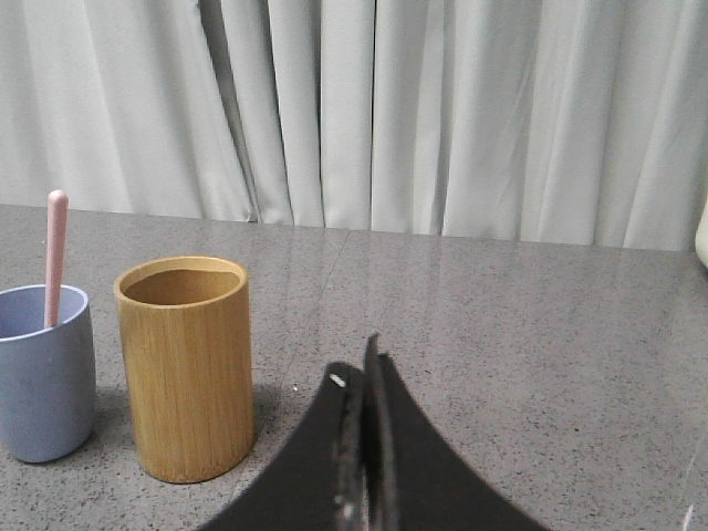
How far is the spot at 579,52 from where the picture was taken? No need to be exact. About 27 inches
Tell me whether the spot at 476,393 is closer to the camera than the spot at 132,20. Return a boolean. True
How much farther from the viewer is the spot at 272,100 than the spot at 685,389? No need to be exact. About 12 inches
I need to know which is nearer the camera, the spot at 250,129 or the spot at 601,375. The spot at 601,375
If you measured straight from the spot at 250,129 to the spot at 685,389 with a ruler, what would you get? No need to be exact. About 24 inches
